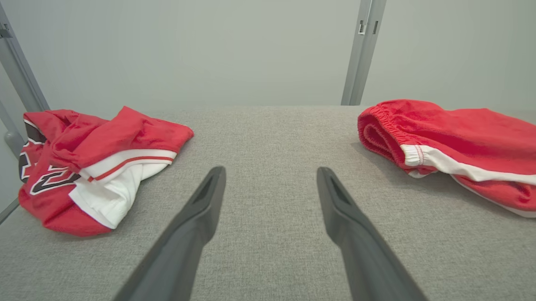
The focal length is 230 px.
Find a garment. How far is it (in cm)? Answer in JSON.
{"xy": [89, 156], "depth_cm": 19.4}
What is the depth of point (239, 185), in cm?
25.6
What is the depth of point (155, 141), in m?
0.274
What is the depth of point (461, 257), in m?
0.190
